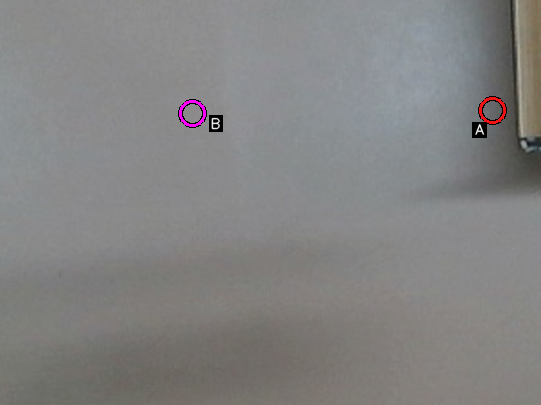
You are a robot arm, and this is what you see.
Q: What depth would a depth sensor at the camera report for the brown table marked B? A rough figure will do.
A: 62 centimetres
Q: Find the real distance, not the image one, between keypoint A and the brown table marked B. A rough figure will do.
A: 26 centimetres
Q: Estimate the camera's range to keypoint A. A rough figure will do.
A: 59 centimetres
